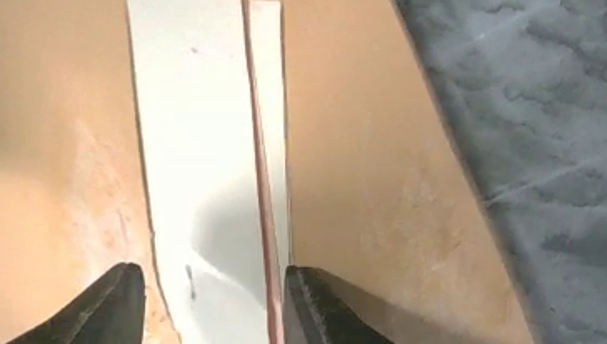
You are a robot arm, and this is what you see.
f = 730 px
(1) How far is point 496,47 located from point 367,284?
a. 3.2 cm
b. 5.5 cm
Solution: b.
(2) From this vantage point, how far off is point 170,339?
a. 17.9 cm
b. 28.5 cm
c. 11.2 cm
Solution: a.
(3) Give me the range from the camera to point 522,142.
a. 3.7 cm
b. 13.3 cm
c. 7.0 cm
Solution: b.
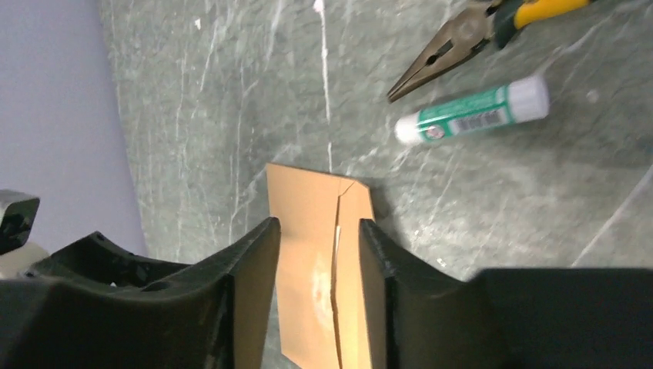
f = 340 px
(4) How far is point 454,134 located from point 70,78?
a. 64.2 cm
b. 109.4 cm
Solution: a.
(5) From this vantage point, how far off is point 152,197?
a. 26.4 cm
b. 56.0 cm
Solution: b.
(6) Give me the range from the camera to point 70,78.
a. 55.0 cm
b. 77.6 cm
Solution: a.
